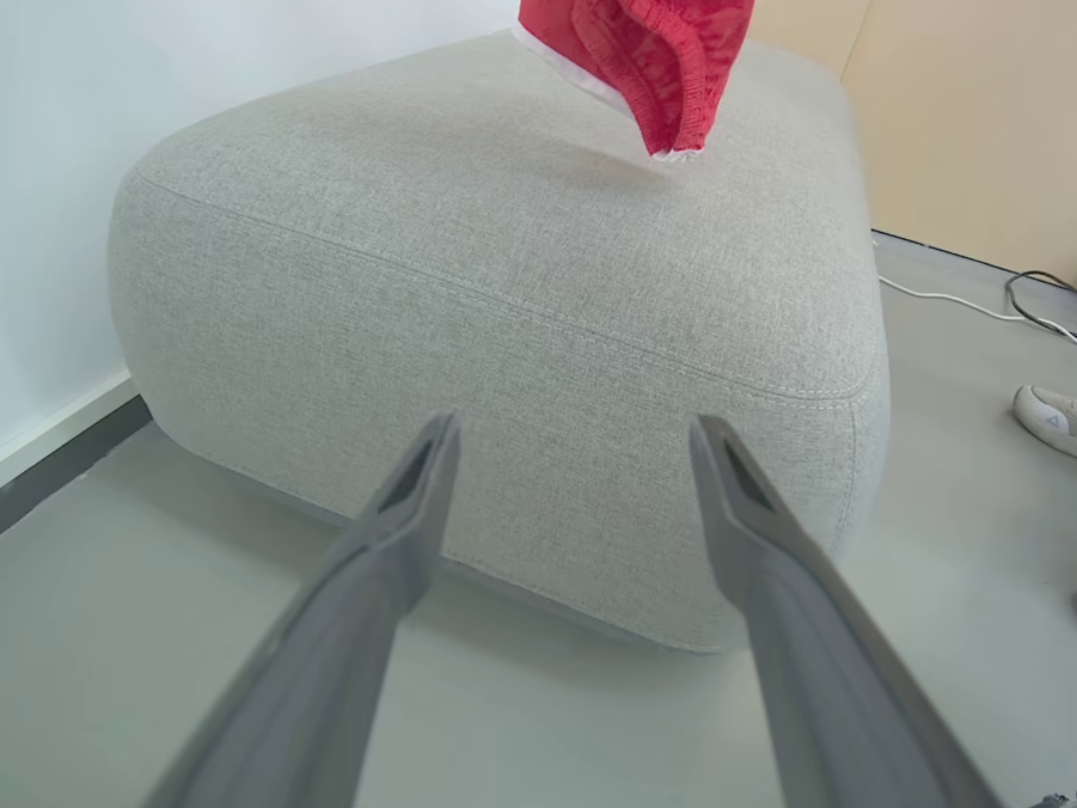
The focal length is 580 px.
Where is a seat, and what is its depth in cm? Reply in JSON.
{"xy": [522, 269], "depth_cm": 33.2}
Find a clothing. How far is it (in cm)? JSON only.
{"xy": [648, 31], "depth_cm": 32.0}
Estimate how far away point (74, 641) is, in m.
0.43
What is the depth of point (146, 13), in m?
0.45
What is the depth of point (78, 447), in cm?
51.4
